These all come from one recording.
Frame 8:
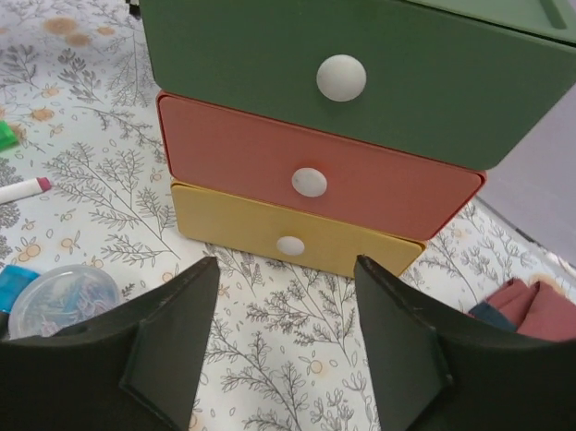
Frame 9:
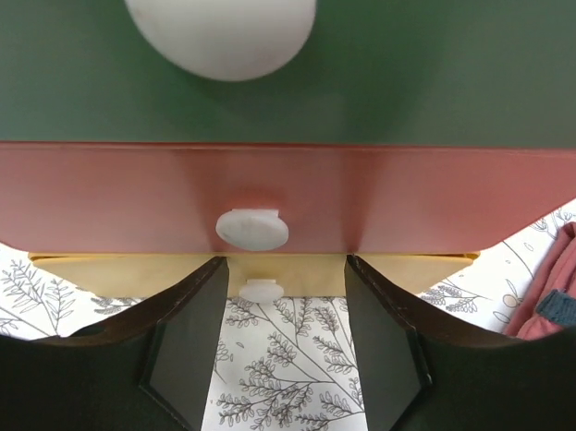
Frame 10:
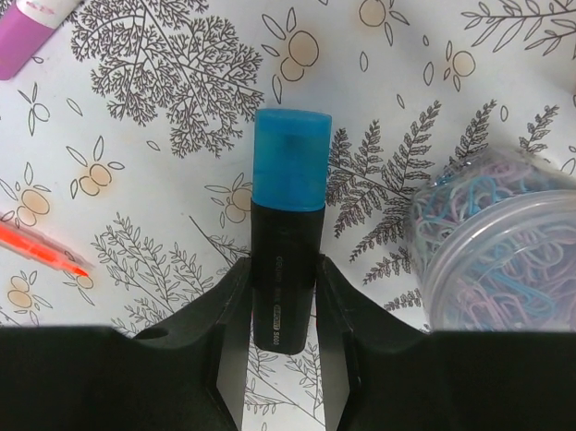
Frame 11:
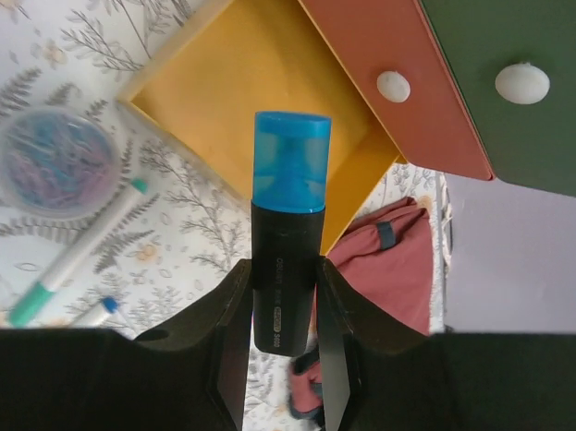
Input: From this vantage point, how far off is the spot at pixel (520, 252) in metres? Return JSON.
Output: {"estimate_m": 0.466}
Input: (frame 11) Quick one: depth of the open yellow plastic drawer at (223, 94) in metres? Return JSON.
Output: {"estimate_m": 0.276}
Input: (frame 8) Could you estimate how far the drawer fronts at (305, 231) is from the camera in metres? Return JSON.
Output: {"estimate_m": 0.267}
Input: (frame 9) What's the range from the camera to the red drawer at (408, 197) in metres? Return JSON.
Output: {"estimate_m": 0.109}
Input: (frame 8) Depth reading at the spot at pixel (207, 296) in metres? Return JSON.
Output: {"estimate_m": 0.132}
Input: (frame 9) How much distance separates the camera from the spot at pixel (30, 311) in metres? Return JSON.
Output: {"estimate_m": 0.205}
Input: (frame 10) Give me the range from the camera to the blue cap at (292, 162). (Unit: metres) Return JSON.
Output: {"estimate_m": 0.118}
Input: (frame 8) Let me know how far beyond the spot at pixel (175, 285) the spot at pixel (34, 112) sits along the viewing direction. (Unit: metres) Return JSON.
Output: {"estimate_m": 0.264}
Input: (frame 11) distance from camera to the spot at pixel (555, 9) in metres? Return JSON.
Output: {"estimate_m": 0.130}
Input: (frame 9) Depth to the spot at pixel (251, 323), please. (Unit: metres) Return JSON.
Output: {"estimate_m": 0.207}
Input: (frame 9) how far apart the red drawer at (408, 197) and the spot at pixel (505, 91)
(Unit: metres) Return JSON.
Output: {"estimate_m": 0.043}
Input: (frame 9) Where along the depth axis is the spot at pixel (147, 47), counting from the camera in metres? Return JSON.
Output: {"estimate_m": 0.064}
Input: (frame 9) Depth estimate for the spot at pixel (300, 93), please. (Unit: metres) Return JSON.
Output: {"estimate_m": 0.072}
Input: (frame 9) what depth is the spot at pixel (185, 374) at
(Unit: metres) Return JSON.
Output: {"estimate_m": 0.091}
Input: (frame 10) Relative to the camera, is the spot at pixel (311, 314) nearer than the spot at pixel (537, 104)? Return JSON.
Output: {"estimate": false}
